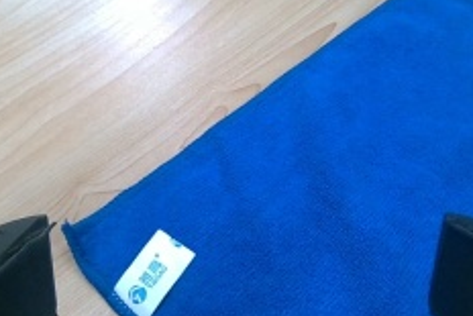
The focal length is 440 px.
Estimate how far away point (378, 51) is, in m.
0.26
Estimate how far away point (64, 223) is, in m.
0.21
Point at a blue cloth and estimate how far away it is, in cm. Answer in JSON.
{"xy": [449, 113], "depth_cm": 23.3}
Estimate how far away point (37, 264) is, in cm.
8.8
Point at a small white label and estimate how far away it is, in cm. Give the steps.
Position in the image: (155, 270)
Endpoints: (129, 305), (176, 241)
Apparent size = √((176 - 129)² + (305 - 241)²) = 79 px
True size ≈ 3.5 cm
Depth = focal length · true size / apparent size = 440 · 3.5 / 79 = 19.5 cm
